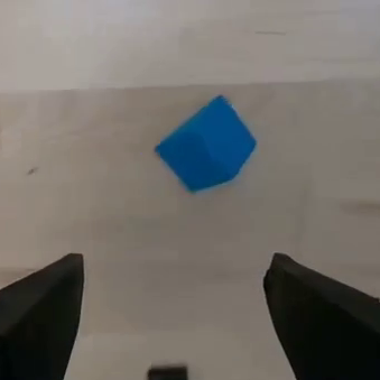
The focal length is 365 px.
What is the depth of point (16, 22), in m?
0.159
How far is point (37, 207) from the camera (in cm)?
19.0
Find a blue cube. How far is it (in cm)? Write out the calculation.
Position in the image: (207, 143)
Edges: (177, 175), (242, 122)
Apparent span = √((242 − 177)² + (175 − 122)²) = 84 px
Actual span ≈ 3.9 cm
Depth = focal length × actual span / apparent span = 365 × 3.9 / 84 = 16.9 cm
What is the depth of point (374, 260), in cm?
19.4
